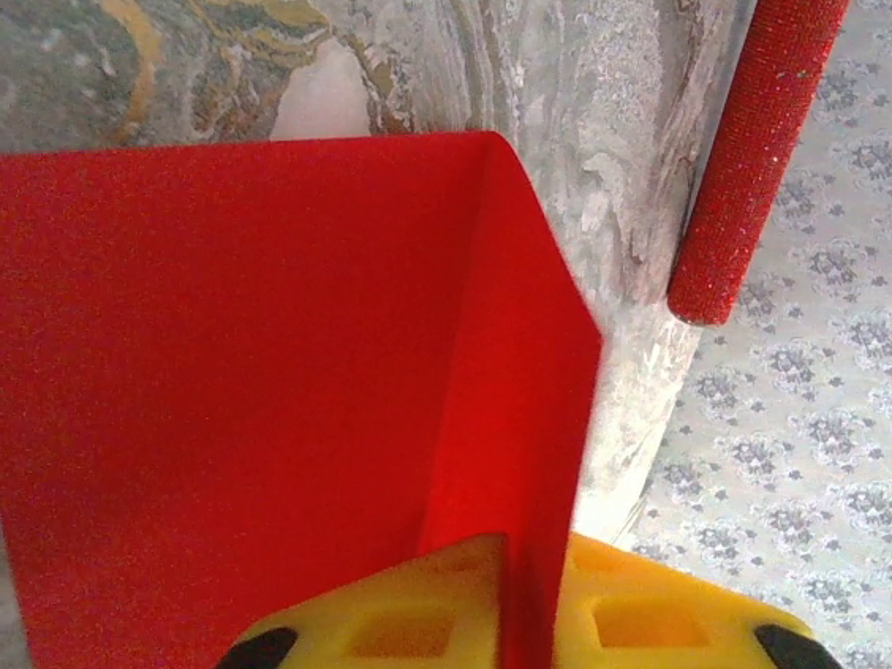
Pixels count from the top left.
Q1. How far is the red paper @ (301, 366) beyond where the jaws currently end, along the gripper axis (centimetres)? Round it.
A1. ~2 cm

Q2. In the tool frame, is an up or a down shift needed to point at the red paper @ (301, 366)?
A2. up

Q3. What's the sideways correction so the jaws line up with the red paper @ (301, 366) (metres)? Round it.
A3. 0.04 m left

